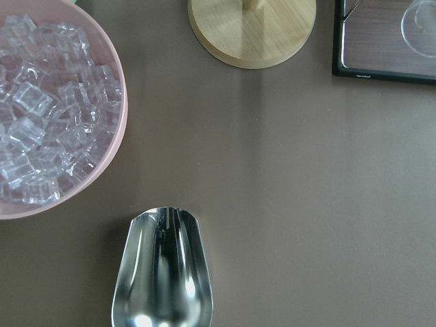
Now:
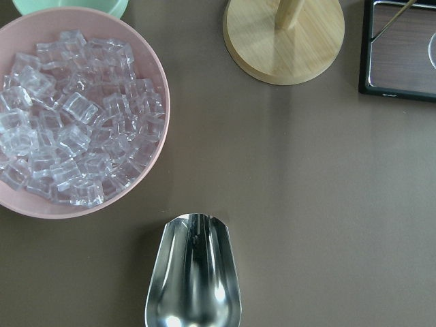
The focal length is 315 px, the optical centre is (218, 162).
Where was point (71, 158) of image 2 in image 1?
[24, 153]
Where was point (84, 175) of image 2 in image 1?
[38, 171]
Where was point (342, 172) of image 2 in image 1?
[316, 158]
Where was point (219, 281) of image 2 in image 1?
[190, 276]
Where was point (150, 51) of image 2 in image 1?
[103, 34]
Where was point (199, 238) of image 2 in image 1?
[167, 232]
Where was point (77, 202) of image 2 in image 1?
[31, 200]
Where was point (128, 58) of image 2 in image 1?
[83, 44]
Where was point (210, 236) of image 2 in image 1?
[180, 230]
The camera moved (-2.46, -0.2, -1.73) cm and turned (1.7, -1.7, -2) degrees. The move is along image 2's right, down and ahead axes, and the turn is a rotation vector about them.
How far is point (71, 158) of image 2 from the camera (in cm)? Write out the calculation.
In image 1: (24, 153)
Lens distortion: small
Corrected for the turn = (24, 153) rotated by (-1.7, 1.7, 2) degrees = (37, 156)
Shift in x = 37 - 71 = -34 px
Pixels from centre = 37 - 218 = -181 px
Depth = (focal length * move right - pixels from centre * move ahead) / shift = (315 * (-2.46) - (-181) * (-1.73)) / (-34) = (-774.9 - 313.13) / (-34) = -1088.03 / (-34) = 32.0 cm
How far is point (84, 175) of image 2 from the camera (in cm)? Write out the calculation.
In image 1: (38, 171)
Lens distortion: small
Corrected for the turn = (38, 171) rotated by (-1.7, 1.7, 2) degrees = (50, 174)
Shift in x = 50 - 84 = -34 px
Pixels from centre = 50 - 218 = -168 px
Depth = (focal length * move right - pixels from centre * move ahead) / shift = (315 * (-2.46) - (-168) * (-1.73)) / (-34) = (-774.9 - 290.64) / (-34) = -1065.54 / (-34) = 31.3 cm
